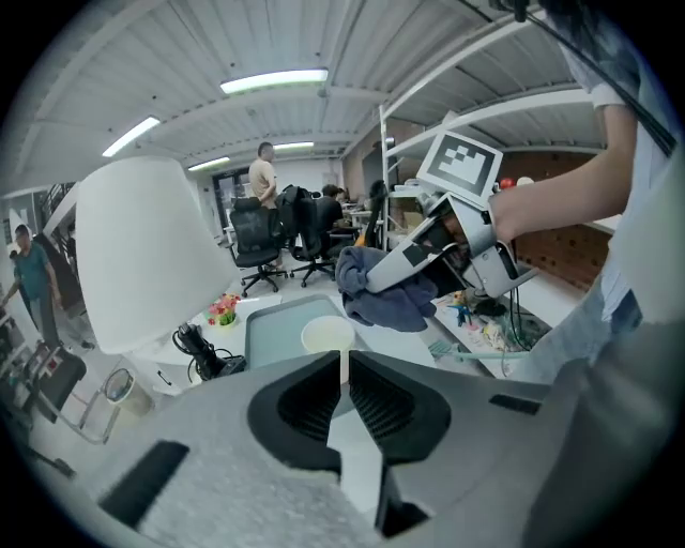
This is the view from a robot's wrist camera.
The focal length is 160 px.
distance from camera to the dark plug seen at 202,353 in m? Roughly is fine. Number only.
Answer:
0.2
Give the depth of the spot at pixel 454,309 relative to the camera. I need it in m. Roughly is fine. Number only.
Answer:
1.1
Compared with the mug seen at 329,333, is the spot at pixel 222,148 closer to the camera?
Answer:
no
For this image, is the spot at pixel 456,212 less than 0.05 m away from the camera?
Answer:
no
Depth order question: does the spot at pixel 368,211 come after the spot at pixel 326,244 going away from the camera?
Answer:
yes
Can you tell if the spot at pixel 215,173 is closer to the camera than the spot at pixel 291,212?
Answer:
no
